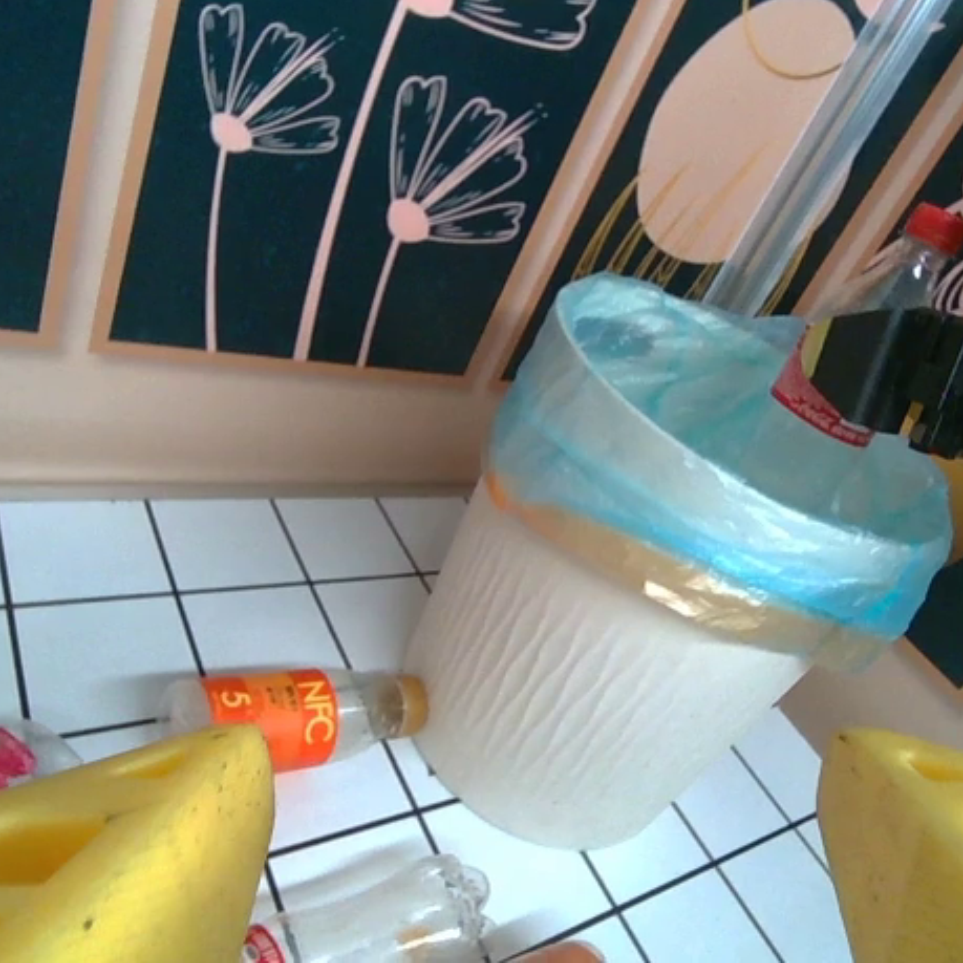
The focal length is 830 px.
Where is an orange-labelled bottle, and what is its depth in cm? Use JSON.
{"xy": [296, 712], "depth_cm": 46.9}
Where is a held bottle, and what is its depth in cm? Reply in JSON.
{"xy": [926, 240], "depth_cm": 42.9}
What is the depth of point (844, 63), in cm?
76.7
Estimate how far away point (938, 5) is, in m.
0.726
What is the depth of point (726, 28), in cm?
67.5
